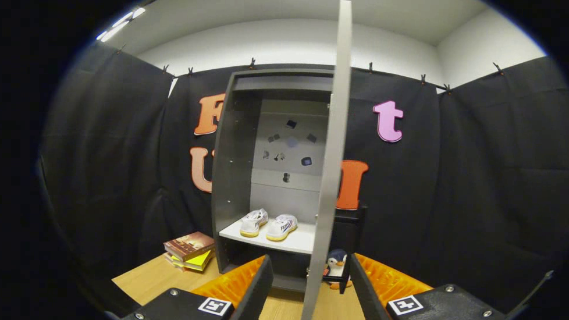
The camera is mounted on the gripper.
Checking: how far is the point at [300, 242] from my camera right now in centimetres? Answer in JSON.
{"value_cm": 54.0}

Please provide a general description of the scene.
A tall grey cabinet stands in front of black curtains decorated with large colourful letters, and a pair of white shoes rests inside it. A small pile of books lies on the floor to the left, and a penguin toy is partly visible to the right. Two orange gripper fingers extend into the lower part of the view.

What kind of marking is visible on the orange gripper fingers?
Each finger bears a square black-and-white fiducial marker.

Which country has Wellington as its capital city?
Wellington is the capital city of New Zealand.

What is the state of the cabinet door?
It is open.

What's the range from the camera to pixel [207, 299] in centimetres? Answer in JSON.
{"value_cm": 6.2}

